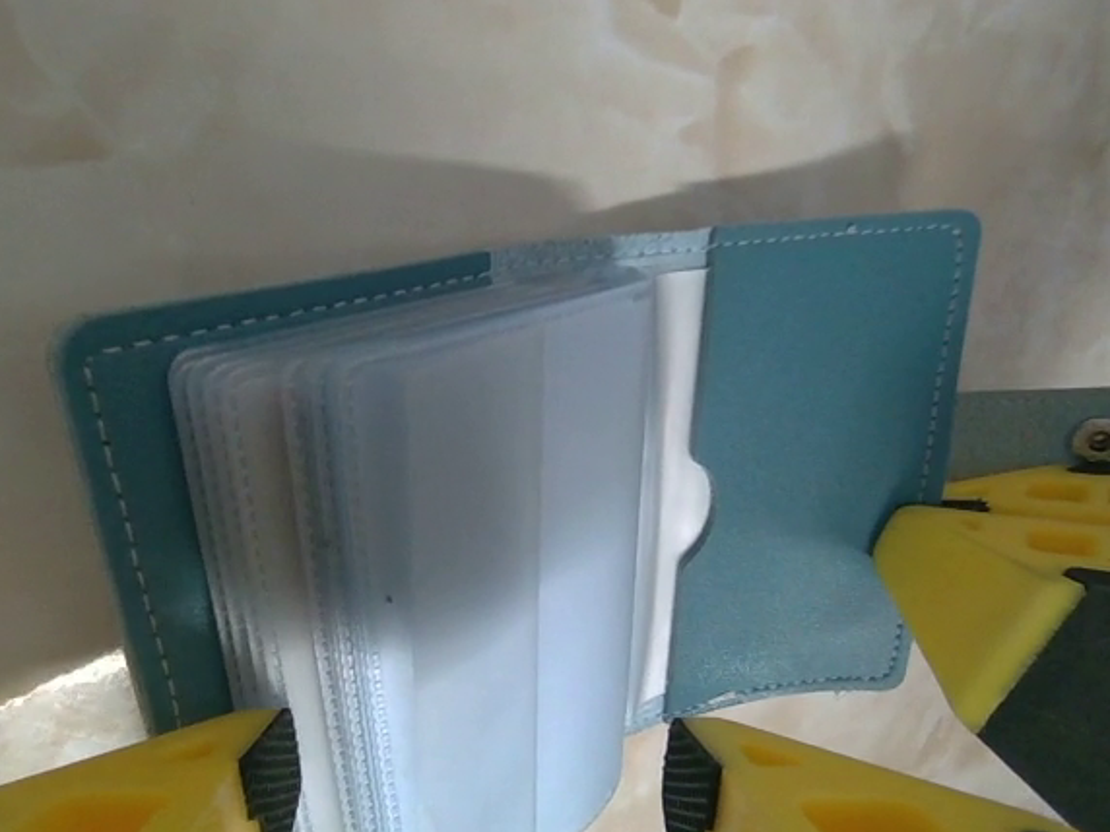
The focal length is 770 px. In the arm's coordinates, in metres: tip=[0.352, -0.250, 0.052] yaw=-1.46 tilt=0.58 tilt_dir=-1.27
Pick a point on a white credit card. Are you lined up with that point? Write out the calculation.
White credit card: at (680, 509)
Spot straight below the gripper: (449, 715)
Gap right in the image: about 0.061 m
Gap up in the image: about 0.009 m
Image right, in the arm's axes = (cos(yaw), sin(yaw)) = (cos(-1.46), sin(-1.46)) = (0.111, -0.994)
Image up, in the arm's axes = (-sin(yaw), cos(yaw)) = (0.994, 0.111)
Move = gap right * image right + gap up * image up = 0.061 * (0.111, -0.994) + 0.009 * (0.994, 0.111) = (0.016, -0.060) m
Target = tip + move = (0.352, -0.250) + (0.016, -0.060) = (0.368, -0.310) m
Length of the move = sqrt(0.016^2 + (-0.060)^2) = 0.062 m
Lined up (within 0.02 m)? 0.062 >= 0.02, so no
